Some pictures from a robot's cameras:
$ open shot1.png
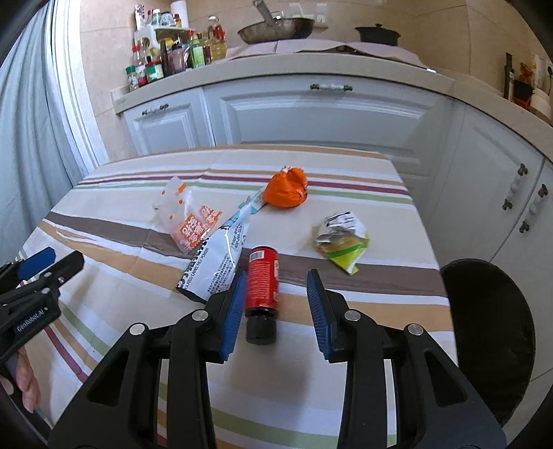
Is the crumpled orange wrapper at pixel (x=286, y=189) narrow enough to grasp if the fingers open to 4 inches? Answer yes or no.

Yes

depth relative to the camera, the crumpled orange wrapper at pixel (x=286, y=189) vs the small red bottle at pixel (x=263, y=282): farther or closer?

Farther

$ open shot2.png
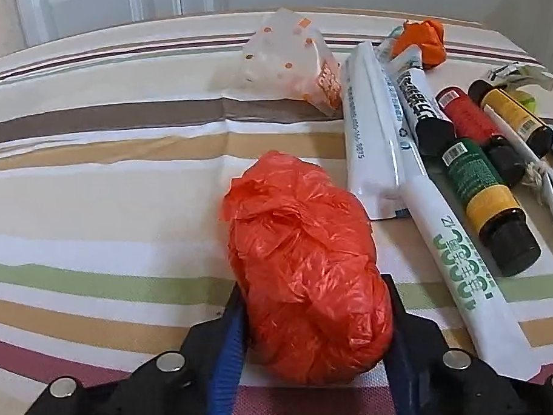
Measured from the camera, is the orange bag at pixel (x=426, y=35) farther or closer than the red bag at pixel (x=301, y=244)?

Farther

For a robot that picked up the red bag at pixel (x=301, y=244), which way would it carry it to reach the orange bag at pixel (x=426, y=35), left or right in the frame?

Right

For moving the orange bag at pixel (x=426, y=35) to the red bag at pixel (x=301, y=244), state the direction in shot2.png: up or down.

Down

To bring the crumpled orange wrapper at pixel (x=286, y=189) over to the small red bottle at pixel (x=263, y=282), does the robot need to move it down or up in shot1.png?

Down

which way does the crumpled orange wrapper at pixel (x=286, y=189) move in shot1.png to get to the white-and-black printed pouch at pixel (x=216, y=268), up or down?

Down

